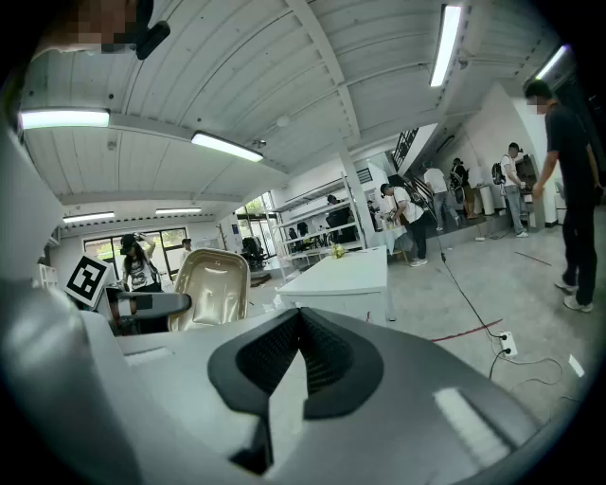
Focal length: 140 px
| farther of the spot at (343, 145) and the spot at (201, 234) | the spot at (201, 234) |
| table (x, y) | (346, 276) |
